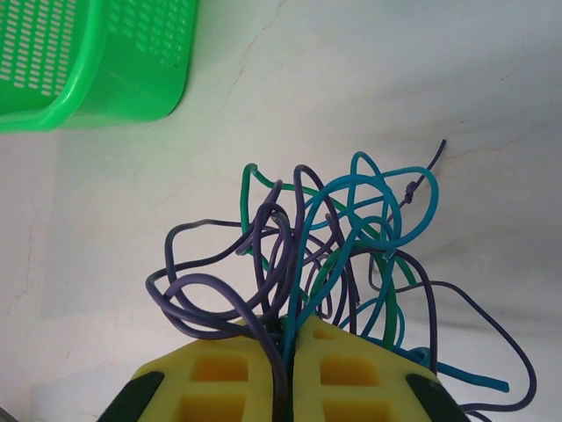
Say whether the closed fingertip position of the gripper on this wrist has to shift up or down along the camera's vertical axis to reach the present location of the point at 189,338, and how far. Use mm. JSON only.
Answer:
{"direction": "down", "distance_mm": 64}

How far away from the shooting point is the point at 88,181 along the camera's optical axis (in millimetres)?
374

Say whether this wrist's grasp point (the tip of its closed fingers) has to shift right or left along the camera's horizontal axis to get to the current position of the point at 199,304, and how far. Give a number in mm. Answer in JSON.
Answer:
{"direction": "left", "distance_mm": 61}

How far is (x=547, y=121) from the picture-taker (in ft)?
0.490

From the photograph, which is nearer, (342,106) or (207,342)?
(207,342)

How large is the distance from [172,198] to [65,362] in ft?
0.765

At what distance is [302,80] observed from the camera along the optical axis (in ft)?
0.741

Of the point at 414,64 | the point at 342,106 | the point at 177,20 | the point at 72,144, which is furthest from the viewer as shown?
the point at 72,144

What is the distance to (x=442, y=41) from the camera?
0.178 m

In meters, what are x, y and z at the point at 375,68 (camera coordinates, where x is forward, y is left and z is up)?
(0.198, -0.055, 0.082)

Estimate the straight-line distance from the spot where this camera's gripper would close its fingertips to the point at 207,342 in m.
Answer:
0.026

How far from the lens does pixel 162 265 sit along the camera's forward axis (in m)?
0.288

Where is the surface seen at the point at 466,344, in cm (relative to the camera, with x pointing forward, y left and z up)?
(15.8, -8.7, -6.2)

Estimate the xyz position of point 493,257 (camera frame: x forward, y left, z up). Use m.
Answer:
(0.156, -0.097, -0.021)

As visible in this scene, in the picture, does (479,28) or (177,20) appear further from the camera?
(177,20)

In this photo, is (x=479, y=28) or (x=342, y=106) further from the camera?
(x=342, y=106)

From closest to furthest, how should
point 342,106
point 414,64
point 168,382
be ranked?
point 168,382
point 414,64
point 342,106

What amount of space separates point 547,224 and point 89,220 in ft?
1.261

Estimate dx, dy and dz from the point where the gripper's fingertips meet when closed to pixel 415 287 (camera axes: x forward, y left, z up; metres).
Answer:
(0.079, -0.067, -0.005)

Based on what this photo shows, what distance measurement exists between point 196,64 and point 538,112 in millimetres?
243

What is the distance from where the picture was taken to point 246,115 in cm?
25.1

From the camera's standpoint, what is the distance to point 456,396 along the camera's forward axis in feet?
0.520

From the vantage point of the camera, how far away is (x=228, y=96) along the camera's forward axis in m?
0.263

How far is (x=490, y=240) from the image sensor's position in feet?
0.516

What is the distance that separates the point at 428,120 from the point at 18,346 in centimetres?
53.2

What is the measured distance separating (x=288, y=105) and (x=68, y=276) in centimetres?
31.5

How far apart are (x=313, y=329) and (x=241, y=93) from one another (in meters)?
0.212
